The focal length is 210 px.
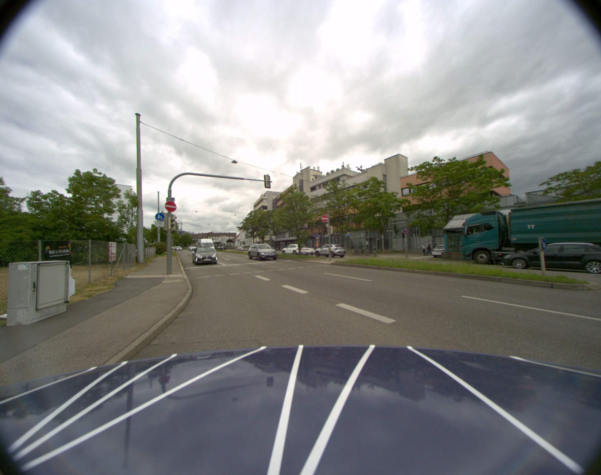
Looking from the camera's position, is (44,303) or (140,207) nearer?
(44,303)

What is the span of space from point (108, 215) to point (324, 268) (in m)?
16.8

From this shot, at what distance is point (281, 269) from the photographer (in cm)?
1364

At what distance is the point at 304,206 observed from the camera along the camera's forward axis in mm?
21938

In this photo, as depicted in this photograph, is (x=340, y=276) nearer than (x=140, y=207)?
Yes

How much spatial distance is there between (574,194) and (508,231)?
1533 cm

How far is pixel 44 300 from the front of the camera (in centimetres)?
421

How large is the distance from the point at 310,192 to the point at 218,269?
182 feet

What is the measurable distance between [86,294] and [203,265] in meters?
11.3

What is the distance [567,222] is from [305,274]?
51.1 ft

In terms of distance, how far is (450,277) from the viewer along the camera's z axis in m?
8.42

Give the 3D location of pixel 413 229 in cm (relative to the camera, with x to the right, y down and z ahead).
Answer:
(2032, -181, 3825)

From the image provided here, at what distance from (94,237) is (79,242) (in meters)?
0.80

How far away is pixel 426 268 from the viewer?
1006 cm

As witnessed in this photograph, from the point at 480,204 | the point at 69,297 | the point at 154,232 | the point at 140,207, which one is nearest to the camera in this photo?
the point at 69,297

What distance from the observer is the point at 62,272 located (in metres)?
4.60

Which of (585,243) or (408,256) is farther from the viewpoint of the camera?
(408,256)

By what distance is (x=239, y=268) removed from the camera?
1485 cm

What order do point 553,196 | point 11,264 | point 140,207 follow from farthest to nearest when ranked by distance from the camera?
1. point 553,196
2. point 140,207
3. point 11,264

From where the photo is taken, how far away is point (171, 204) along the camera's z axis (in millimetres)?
11249

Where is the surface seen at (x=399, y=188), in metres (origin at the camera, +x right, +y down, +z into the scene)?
(20.24, -10.59, 43.78)

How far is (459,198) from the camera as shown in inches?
1238

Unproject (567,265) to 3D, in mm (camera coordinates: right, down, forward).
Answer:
(13180, 1275, 10479)
